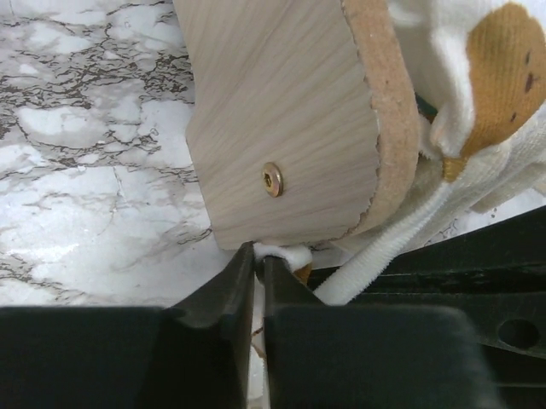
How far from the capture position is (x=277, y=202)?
11.7cm

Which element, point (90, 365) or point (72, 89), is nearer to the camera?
point (90, 365)

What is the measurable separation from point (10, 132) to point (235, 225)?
122 mm

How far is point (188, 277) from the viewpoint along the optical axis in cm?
19.2

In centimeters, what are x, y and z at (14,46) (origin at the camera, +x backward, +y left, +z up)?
(-17.1, 13.4, 8.4)

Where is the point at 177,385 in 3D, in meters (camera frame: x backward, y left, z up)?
(-0.043, 0.013, -0.023)

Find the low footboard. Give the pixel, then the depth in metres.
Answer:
[281,111], 0.099 metres

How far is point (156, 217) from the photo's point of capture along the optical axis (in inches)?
7.43

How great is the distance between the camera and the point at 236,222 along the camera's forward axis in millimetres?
160

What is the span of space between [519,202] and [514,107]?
0.30 meters

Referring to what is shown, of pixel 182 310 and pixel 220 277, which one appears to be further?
pixel 220 277

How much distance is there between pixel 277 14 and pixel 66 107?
14.2 cm

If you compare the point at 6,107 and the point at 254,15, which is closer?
the point at 254,15

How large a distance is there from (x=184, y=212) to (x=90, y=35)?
113 millimetres

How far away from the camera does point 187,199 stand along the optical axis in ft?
0.65

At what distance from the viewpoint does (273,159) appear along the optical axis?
0.11 meters

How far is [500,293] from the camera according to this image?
10.2 centimetres

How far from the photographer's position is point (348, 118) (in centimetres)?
7.6
